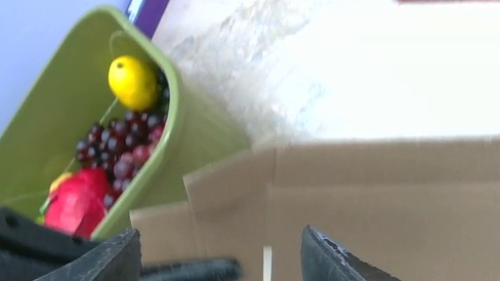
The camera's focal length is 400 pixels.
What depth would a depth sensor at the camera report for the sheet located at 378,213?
190 mm

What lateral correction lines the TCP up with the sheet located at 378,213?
75 mm right

